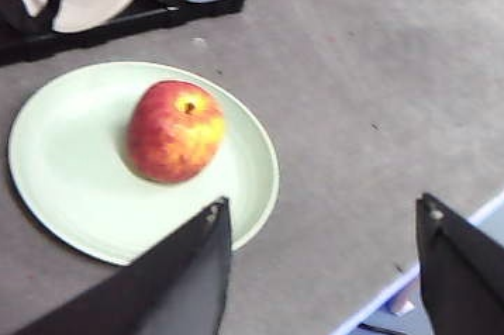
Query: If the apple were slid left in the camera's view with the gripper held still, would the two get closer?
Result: No
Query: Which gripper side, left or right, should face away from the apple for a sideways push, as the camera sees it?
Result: Right
